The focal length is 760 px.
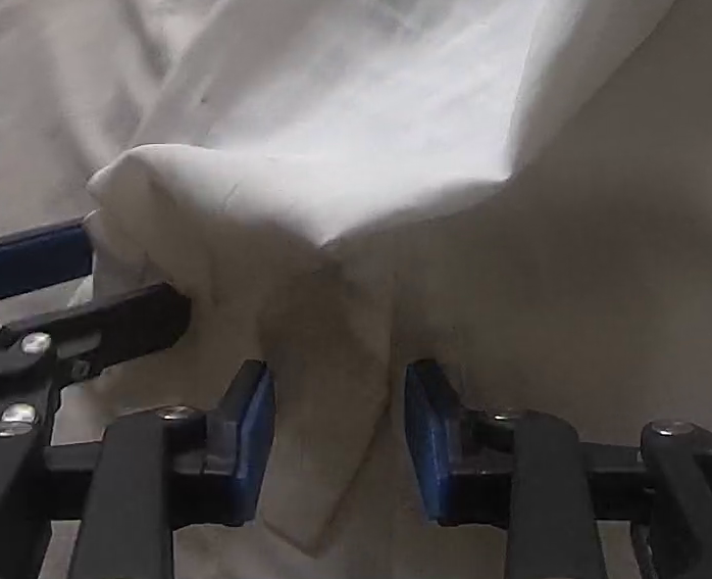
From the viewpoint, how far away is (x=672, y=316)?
0.454 feet

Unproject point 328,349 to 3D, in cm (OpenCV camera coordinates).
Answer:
(-0.6, 1.3, 16.9)

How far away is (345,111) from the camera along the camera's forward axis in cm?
15.9

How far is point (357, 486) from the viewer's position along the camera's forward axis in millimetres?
174

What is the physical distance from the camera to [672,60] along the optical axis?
14.0 cm

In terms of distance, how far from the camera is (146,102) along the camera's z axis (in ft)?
0.745

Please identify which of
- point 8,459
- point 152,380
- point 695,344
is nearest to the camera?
point 8,459

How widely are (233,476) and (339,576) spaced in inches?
3.69

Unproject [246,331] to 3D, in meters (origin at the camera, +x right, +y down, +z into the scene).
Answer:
(-0.025, 0.010, 0.173)

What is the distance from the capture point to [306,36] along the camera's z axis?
17.0 cm

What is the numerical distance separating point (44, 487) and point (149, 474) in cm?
1.6

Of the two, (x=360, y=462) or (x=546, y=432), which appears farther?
(x=360, y=462)

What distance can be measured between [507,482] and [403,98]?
88mm

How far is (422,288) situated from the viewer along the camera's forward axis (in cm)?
16.4

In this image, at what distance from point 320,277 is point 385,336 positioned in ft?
0.066

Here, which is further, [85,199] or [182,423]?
[85,199]

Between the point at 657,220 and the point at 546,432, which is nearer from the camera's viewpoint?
the point at 546,432

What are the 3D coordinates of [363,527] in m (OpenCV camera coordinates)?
(0.002, 0.055, 0.171)

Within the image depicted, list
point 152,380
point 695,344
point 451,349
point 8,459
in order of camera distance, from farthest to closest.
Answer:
point 152,380, point 451,349, point 695,344, point 8,459

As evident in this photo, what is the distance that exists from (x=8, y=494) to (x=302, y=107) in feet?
0.381

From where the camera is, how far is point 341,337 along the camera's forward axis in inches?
6.62

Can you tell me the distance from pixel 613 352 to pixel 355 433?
61 millimetres

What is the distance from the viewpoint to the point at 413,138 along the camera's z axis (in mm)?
145
